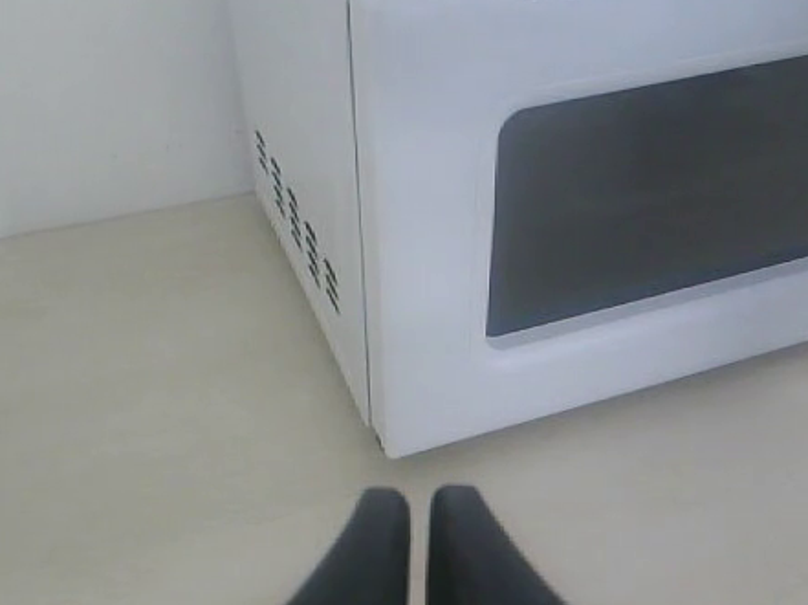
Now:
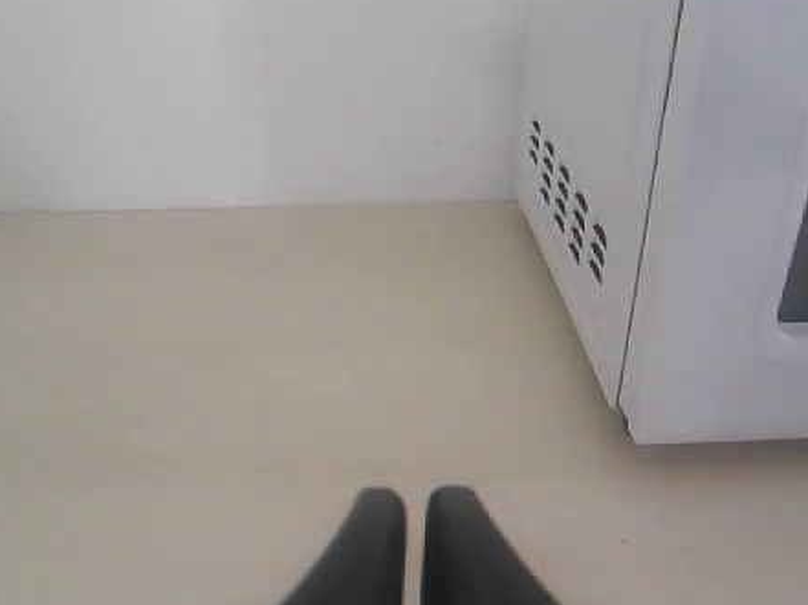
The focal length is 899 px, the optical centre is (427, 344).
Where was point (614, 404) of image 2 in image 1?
[368, 422]
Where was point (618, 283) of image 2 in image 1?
[351, 319]
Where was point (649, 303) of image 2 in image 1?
[378, 346]
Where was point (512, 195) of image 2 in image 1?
[252, 188]
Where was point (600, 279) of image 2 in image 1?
[337, 309]
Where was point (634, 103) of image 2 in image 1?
[335, 168]
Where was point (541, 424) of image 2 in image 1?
[307, 447]
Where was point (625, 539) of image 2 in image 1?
hidden
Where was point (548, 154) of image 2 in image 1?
[275, 172]
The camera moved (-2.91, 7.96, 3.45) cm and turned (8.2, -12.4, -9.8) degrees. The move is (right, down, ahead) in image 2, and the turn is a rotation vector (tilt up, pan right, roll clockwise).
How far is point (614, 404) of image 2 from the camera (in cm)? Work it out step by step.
Match in image 1: (368, 422)
Lens distortion: small
Without the rotation = (368, 422) rotated by (-8.2, 12.4, 9.8) degrees = (540, 560)
Shift in y = 560 - 404 = 156 px
Pixels from centre = 560 - 344 = 216 px
Depth = (focal length × move down - pixels from centre × move ahead) / shift = (899 × 7.96 - 216 × 3.45) / 156 = (7156.04 - 745.2) / 156 = 6410.84 / 156 = 41.1 cm
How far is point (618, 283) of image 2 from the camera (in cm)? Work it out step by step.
Match in image 1: (351, 319)
Lens distortion: small
Without the rotation = (351, 319) rotated by (-8.2, 12.4, 9.8) degrees = (540, 452)
Shift in y = 452 - 283 = 169 px
Pixels from centre = 452 - 344 = 108 px
Depth = (focal length × move down - pixels from centre × move ahead) / shift = (899 × 7.96 - 108 × 3.45) / 169 = (7156.04 - 372.6) / 169 = 6783.44 / 169 = 40.1 cm
